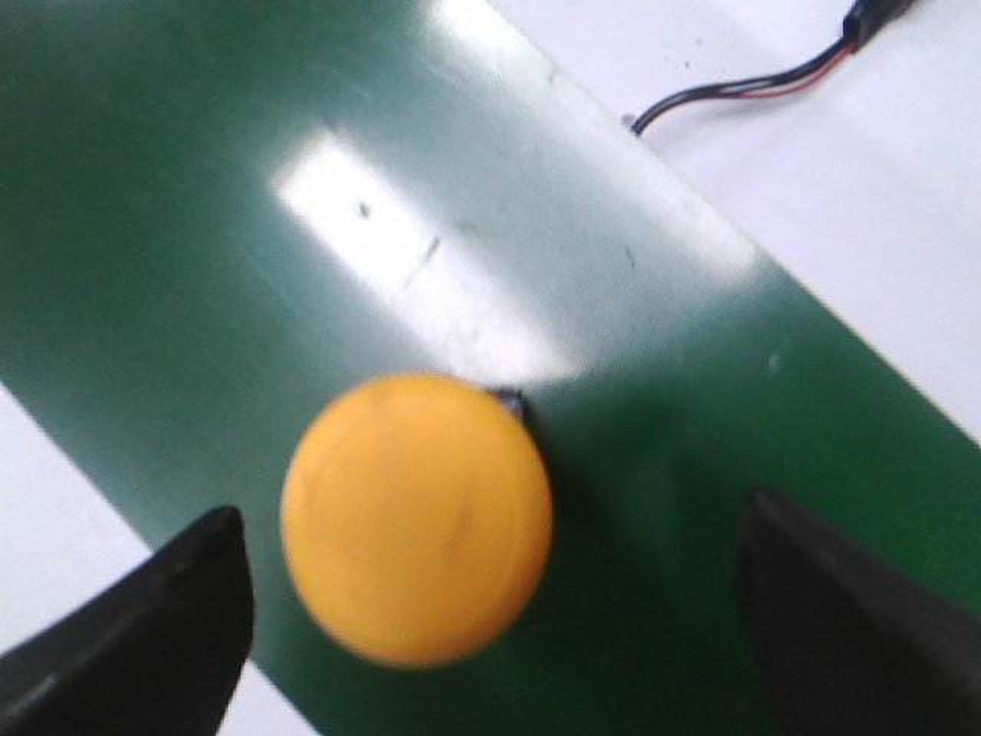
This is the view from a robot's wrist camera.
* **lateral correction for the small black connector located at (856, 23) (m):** right by 0.116
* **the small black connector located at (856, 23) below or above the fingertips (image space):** above
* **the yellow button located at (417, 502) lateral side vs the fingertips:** left
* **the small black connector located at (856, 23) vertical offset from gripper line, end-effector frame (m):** up by 0.083
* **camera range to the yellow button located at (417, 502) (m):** 0.104
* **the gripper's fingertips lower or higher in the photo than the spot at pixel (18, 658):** higher
